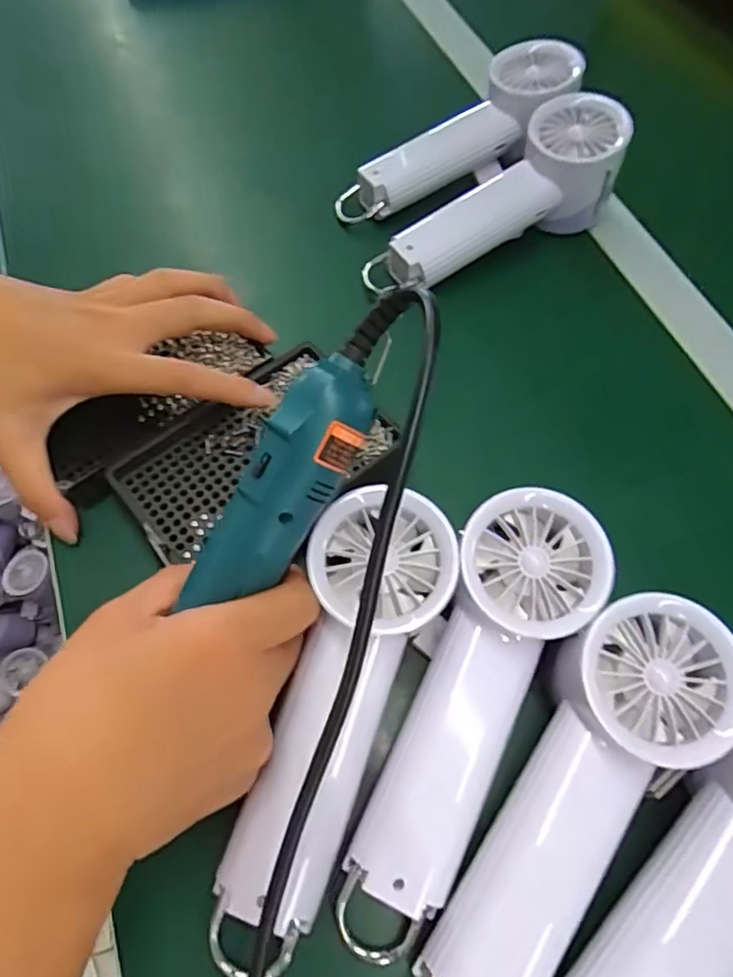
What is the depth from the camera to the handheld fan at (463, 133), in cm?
40.9
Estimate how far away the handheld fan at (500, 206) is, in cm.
38.7
